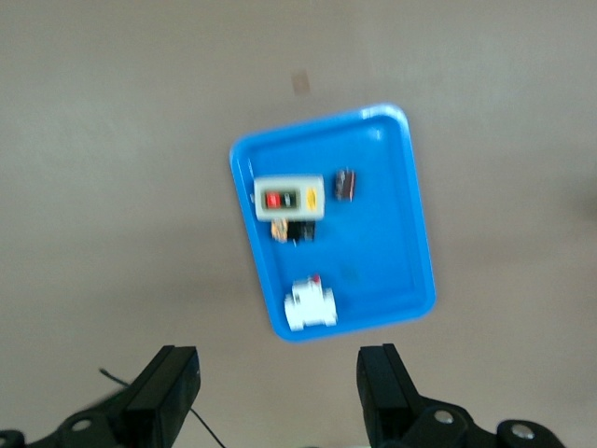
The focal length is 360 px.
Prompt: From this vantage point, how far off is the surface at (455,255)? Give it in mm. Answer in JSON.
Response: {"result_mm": 582}

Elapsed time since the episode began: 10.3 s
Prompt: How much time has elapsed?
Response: 10.3 s

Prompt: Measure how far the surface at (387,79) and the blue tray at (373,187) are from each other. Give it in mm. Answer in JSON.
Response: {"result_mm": 158}

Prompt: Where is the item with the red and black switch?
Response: It is in the blue tray, next to a smaller black and tan item.

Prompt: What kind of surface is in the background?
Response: It is a plain, smooth, beige-grey surface.

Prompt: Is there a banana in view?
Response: No, there isn't.

